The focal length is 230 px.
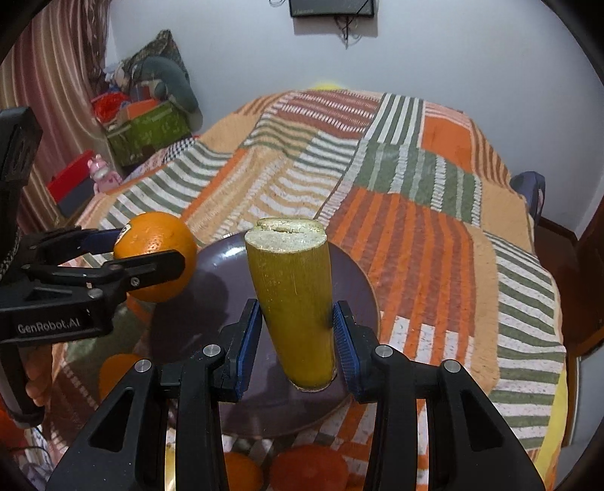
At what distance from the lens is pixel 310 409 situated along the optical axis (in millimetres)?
126

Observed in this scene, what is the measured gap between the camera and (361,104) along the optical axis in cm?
41.9

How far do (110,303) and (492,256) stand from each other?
1.065ft

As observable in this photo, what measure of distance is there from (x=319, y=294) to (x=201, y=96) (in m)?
1.61

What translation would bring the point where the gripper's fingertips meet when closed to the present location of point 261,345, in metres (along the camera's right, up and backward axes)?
(-0.027, -0.038, -0.041)

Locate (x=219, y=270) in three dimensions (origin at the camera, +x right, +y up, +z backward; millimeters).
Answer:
(-73, -20, -217)

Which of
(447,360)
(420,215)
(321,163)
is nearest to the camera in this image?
(447,360)

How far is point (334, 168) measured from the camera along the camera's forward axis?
330 mm

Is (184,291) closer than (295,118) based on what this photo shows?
Yes

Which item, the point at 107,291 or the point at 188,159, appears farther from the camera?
the point at 188,159

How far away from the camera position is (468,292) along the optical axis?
0.17 metres

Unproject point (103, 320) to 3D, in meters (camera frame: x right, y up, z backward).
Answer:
(-0.077, -0.028, -0.067)

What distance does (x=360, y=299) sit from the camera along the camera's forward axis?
17.6 cm

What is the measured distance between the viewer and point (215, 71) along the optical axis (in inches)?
40.90

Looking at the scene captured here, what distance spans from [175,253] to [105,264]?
0.146ft

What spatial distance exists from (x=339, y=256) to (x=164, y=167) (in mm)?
318

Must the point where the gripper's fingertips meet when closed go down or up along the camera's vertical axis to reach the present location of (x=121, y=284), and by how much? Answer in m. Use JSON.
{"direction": "up", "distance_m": 0.020}

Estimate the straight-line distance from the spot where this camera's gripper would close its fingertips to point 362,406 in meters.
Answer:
0.09

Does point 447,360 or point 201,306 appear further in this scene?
point 201,306

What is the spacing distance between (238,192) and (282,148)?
108 millimetres

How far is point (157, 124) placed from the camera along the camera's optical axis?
3.574ft

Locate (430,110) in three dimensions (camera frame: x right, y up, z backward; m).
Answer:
(0.317, 0.329, -0.407)

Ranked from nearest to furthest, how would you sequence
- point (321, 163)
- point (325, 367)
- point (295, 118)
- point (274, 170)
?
point (325, 367)
point (274, 170)
point (321, 163)
point (295, 118)

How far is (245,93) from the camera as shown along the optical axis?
1.12m

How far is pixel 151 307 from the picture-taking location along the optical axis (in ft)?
0.63

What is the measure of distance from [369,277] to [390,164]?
0.708 feet

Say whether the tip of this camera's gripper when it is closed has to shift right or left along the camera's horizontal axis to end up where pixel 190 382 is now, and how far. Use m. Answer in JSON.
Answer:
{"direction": "left", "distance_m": 0.033}
